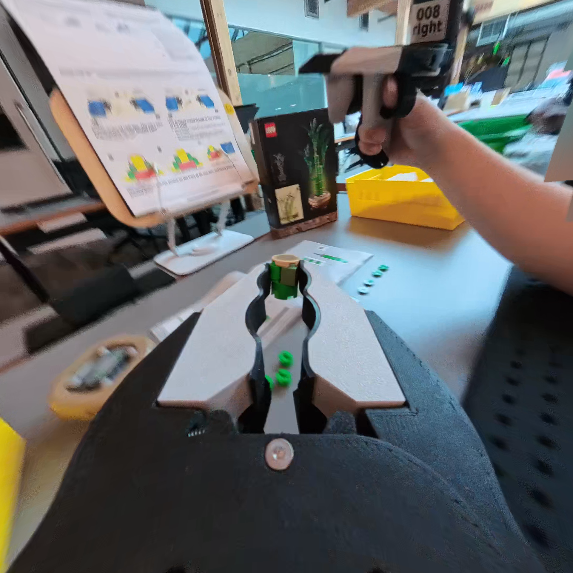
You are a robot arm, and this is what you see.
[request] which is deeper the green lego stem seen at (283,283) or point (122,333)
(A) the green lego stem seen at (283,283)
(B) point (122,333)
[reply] (B)
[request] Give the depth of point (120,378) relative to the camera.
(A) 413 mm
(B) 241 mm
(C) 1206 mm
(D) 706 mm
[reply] (B)
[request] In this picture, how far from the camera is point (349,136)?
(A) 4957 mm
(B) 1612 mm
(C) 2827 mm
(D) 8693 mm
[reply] (C)
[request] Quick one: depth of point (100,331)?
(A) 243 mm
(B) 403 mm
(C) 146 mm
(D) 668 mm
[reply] (B)
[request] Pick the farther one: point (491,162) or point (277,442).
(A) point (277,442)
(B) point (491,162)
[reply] (B)
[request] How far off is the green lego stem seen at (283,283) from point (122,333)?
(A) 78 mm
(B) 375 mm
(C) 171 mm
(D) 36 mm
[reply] (B)
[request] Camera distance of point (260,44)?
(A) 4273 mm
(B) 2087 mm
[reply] (A)
